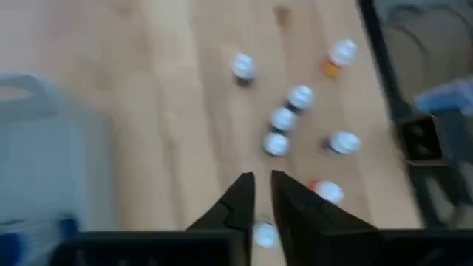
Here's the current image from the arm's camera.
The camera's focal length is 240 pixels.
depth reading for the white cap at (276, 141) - 7.4 inches
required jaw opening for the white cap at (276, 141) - 0.8 inches
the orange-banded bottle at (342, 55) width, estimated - 0.8 inches
